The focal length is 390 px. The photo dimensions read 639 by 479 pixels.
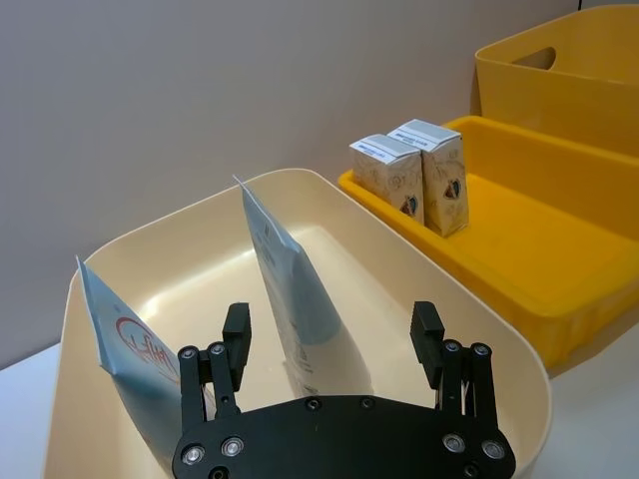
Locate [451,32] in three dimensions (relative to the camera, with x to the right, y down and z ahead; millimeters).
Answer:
(150, -234, 437)

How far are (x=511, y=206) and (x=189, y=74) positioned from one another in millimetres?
337

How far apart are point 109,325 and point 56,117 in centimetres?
26.1

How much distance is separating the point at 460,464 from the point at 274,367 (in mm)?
231

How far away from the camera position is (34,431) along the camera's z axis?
33.0 centimetres

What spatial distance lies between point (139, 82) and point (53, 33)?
0.07 m

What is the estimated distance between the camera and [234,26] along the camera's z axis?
346 mm

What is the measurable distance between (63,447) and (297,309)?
6.85 inches

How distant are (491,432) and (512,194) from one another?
356mm

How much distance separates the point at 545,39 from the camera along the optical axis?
0.49m

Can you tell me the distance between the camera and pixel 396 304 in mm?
327

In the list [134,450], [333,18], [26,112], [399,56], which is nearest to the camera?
[134,450]

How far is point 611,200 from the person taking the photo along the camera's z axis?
0.33 metres

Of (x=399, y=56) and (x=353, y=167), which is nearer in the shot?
(x=353, y=167)

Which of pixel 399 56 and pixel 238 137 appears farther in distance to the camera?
pixel 399 56

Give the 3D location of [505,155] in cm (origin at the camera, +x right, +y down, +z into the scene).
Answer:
(19.4, -8.9, 40.4)

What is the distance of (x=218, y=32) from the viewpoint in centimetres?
34.3

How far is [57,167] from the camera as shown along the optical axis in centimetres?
34.1

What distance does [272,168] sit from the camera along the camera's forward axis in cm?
42.4

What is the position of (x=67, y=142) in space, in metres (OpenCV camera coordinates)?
(-0.216, -0.085, 0.335)

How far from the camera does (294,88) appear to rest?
39.4 centimetres

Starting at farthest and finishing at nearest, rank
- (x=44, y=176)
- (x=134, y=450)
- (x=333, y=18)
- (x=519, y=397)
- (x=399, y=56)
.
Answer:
1. (x=399, y=56)
2. (x=333, y=18)
3. (x=44, y=176)
4. (x=134, y=450)
5. (x=519, y=397)

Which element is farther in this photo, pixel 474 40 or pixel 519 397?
pixel 474 40
